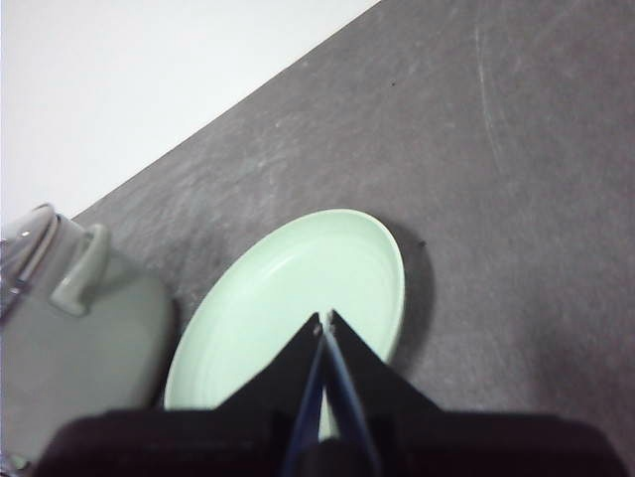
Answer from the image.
The forward distance from the fingertips along the tool axis to the plate at (287, 298) is 8 in.
Relative to the jaws, the side-to-side position of the plate at (287, 298) is 1 in to the left.
